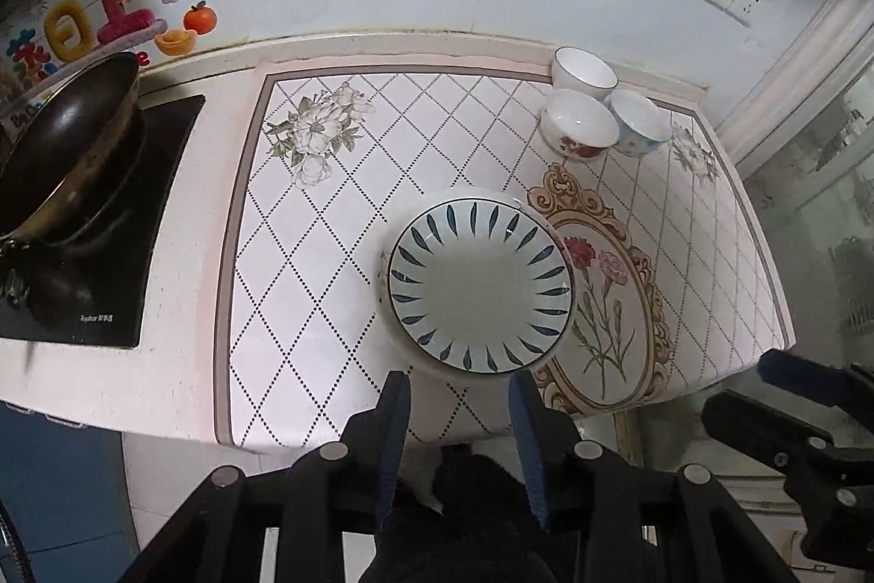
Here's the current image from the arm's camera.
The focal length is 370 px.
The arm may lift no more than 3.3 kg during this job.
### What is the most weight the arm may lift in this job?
3.3 kg

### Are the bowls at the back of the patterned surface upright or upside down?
The bowls are upright.

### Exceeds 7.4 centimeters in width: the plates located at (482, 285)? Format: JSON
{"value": true}

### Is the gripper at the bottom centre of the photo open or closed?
The gripper is open.

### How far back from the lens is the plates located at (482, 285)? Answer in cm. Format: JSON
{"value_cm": 37.0}

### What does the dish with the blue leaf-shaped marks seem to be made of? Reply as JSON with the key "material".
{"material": "ceramic"}

